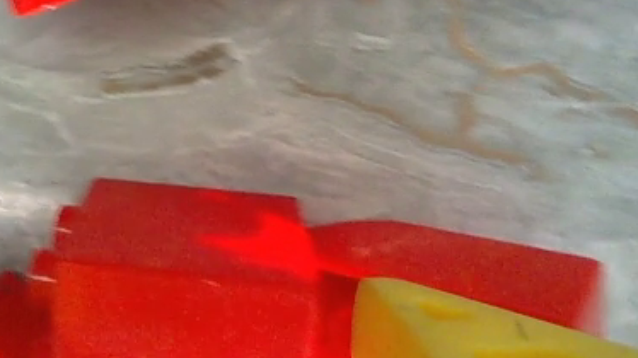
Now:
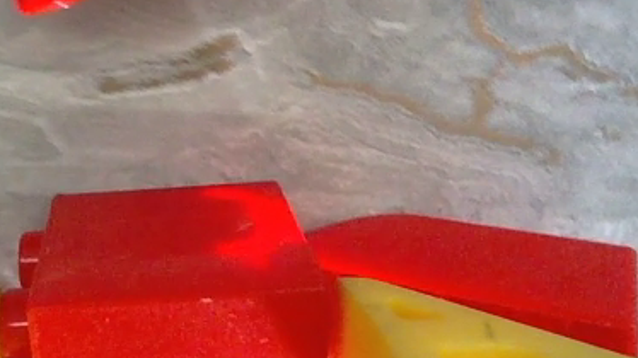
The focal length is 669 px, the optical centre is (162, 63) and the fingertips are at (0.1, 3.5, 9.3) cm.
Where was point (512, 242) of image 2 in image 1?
[493, 252]
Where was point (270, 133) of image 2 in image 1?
[259, 137]
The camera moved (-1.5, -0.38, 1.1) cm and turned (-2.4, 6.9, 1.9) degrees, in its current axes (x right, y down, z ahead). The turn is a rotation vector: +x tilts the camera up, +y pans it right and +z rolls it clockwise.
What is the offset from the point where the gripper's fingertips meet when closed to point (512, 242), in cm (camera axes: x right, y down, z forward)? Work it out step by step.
Same point in image 1: (493, 252)
Lens distortion: small
With the camera's turn undone = (493, 252) rotated by (2.4, -6.9, -1.9) degrees = (400, 204)
Shift in x = 400 − 512 = -112 px
Pixels from centre = 400 − 162 = 238 px
Depth = (focal length × move right − pixels from centre × move ahead) ÷ shift = (669 × (-1.5) − 238 × 1.1) ÷ (-112) = (-1003.5 − 261.8) ÷ (-112) = -1265.3 ÷ (-112) = 11.3 cm
Right of the camera = (x − centre x) × depth ÷ focal length = (512 − 162) × 11.3 ÷ 669 = 5.9 cm
Down from the camera = (y − centre y) × depth ÷ focal length = (242 − 63) × 11.3 ÷ 669 = 3.0 cm
From the fingertips = (right, down, depth) − fingertips = (5.9, 3.0, 11.3) − (0.1, 3.5, 9.3) = (5.8, -0.5, 2.0) cm
Between the fingers? no
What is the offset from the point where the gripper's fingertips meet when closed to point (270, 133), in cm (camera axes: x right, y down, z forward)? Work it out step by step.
Same point in image 1: (259, 137)
Lens distortion: small
With the camera's turn undone = (259, 137) rotated by (2.4, -6.9, -1.9) degrees = (179, 106)
Shift in x = 179 − 270 = -91 px
Pixels from centre = 179 − 162 = 17 px
Depth = (focal length × move right − pixels from centre × move ahead) ÷ shift = (669 × (-1.5) − 17 × 1.1) ÷ (-91) = (-1003.5 − 18.7) ÷ (-91) = -1022.2 ÷ (-91) = 11.2 cm
Right of the camera = (x − centre x) × depth ÷ focal length = (270 − 162) × 11.2 ÷ 669 = 1.8 cm
Down from the camera = (y − centre y) × depth ÷ focal length = (133 − 63) × 11.2 ÷ 669 = 1.2 cm
From the fingertips = (right, down, depth) − fingertips = (1.8, 1.2, 11.2) − (0.1, 3.5, 9.3) = (1.7, -2.3, 1.9) cm
Between the fingers? no
